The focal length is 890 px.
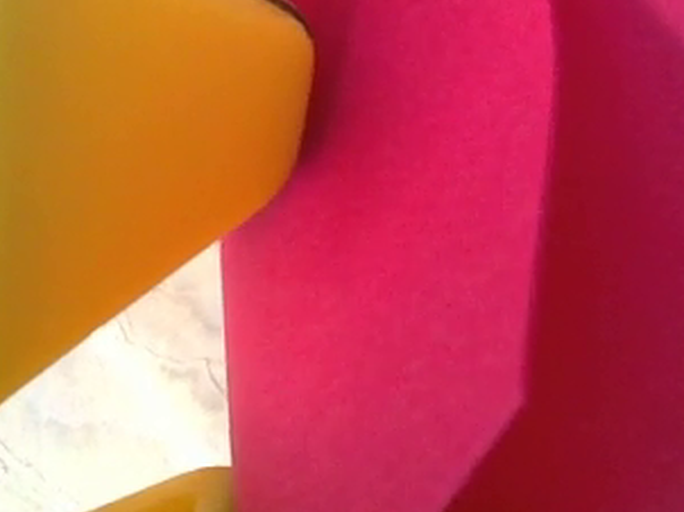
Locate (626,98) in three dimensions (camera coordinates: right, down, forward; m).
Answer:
(0.022, -0.012, 0.070)

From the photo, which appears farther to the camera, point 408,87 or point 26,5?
point 408,87

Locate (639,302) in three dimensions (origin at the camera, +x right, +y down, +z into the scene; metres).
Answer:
(0.023, 0.003, 0.073)

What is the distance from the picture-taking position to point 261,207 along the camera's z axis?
0.251 feet

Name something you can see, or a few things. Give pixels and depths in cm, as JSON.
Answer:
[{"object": "paper", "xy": [397, 200], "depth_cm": 7.7}]

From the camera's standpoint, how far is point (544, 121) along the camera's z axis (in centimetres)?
7.3

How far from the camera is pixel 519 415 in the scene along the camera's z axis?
79 millimetres

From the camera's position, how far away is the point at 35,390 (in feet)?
0.41

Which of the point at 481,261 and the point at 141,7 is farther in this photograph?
the point at 481,261

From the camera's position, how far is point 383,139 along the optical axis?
77 millimetres

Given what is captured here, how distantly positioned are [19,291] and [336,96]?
0.116 ft

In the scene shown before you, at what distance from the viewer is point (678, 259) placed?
0.231ft

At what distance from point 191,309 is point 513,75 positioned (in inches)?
1.92

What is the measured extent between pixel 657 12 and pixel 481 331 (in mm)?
28

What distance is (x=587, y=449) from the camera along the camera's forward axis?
0.08 meters

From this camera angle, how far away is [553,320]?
2.99 inches
